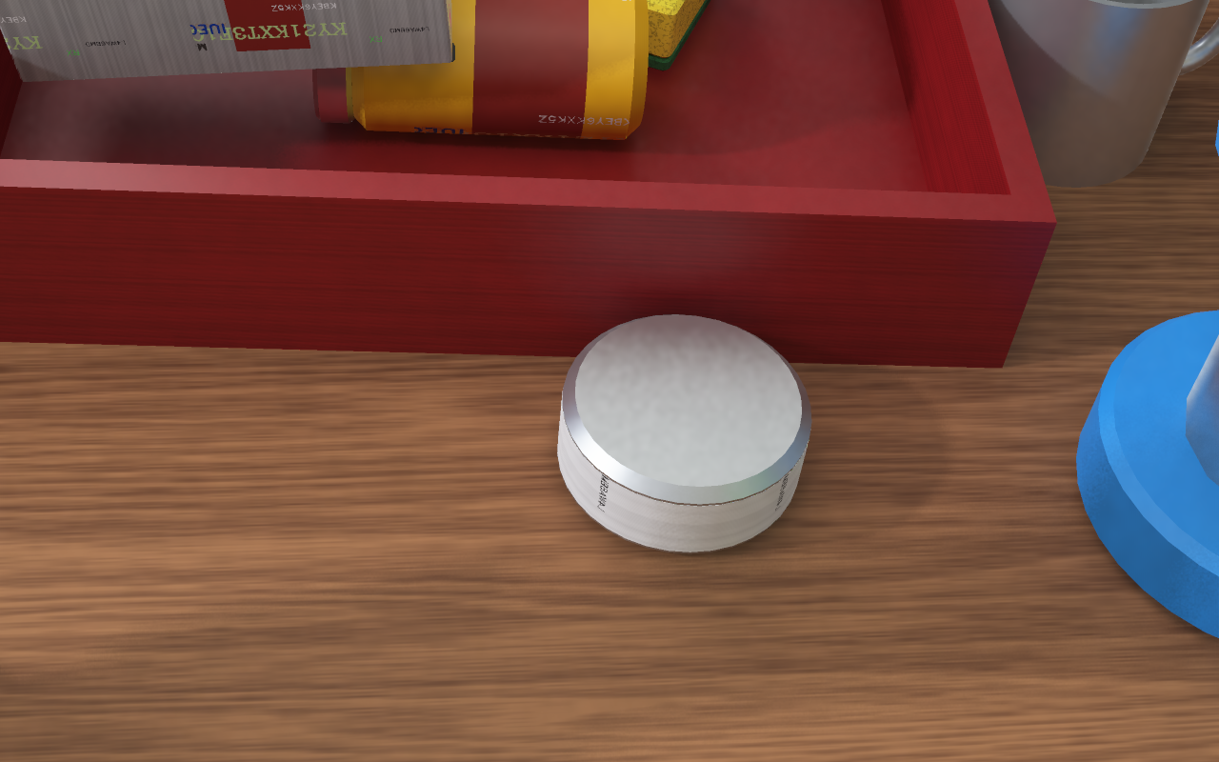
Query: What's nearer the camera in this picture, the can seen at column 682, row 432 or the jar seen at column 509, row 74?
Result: the can
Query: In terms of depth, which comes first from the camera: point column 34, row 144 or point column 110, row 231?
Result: point column 110, row 231
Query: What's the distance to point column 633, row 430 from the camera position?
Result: 56.5cm
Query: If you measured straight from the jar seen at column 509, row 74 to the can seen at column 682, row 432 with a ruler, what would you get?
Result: 17.8cm
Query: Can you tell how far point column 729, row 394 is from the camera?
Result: 57.9cm
